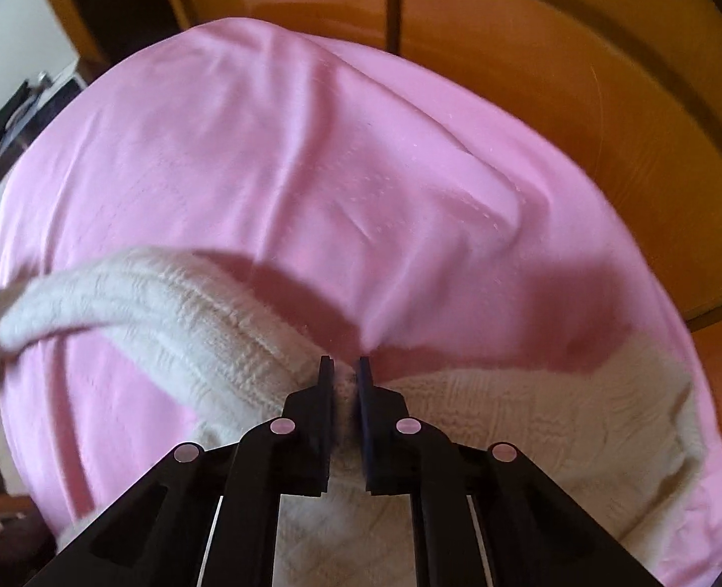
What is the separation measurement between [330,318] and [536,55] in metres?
0.258

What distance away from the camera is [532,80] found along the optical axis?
18.8 cm

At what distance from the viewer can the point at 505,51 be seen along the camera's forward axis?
7.30 inches

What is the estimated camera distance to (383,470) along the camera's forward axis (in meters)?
0.071

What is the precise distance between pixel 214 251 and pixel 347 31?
1.130ft

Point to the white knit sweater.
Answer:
[521, 423]

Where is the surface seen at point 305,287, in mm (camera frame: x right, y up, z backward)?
(-28, 3, -157)

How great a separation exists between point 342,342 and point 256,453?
0.281 ft

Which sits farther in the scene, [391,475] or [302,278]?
[302,278]

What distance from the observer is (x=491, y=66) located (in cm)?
20.9

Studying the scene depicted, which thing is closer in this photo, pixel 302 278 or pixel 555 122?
pixel 302 278

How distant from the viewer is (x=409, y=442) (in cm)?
7.6

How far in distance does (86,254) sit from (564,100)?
1.283ft

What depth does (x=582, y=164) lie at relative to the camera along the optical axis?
20.2 centimetres

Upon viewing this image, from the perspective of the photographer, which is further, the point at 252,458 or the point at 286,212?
the point at 286,212

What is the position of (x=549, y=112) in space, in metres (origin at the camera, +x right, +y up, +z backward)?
(0.163, 0.153, -0.198)

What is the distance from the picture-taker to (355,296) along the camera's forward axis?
0.509 ft

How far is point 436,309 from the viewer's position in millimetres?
155
